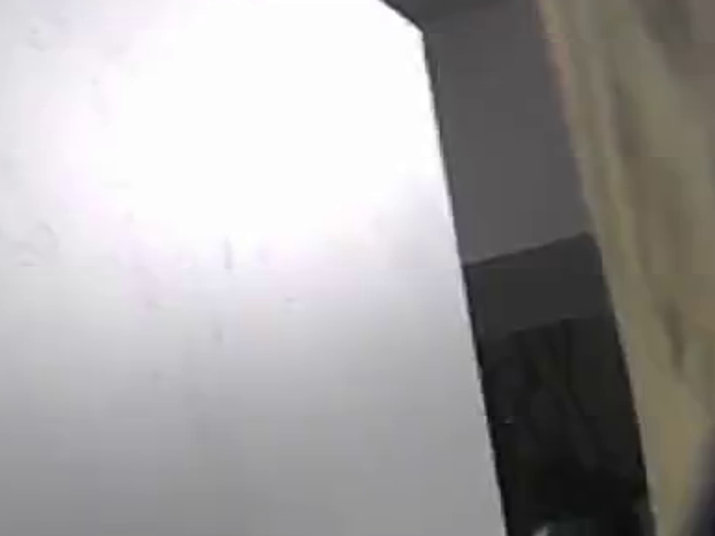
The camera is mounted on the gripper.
Figure out whether the spot at (x=85, y=527) or the spot at (x=407, y=28) is nearer the camera.
=> spot at (x=85, y=527)
I need to know: is the spot at (x=246, y=17) over 90 centimetres from the camera? Yes or no?
=> No.
Say the depth of the spot at (x=320, y=363). [centimeters]
=> 68
For this image, determine the depth of the spot at (x=361, y=496). [centimeters]
=> 68
